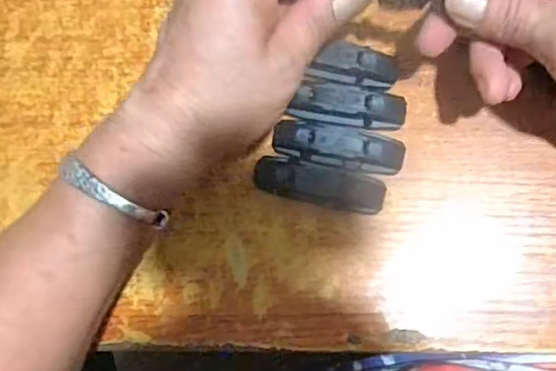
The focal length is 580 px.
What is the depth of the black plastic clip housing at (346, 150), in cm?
32.8
